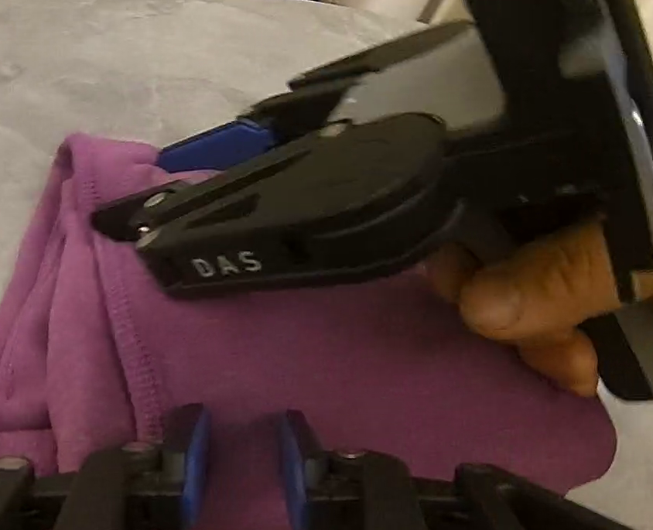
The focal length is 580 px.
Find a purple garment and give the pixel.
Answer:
[313, 358]

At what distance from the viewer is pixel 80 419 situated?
0.135 m

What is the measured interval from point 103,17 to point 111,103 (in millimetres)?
109

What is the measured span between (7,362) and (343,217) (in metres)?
0.117

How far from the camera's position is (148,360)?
0.151 meters

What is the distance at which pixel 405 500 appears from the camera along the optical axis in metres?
0.085

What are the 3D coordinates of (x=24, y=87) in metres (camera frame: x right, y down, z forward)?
(-0.157, -0.097, 0.264)

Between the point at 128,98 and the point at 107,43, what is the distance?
63 mm

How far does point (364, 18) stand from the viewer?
565 mm

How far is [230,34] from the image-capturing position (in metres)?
0.402

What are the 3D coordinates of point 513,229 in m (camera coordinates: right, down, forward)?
(0.047, -0.009, 0.139)

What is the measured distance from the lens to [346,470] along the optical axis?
0.101 metres

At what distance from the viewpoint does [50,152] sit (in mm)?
241

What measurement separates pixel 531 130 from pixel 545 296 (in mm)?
45

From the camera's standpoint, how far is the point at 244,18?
43.5 centimetres
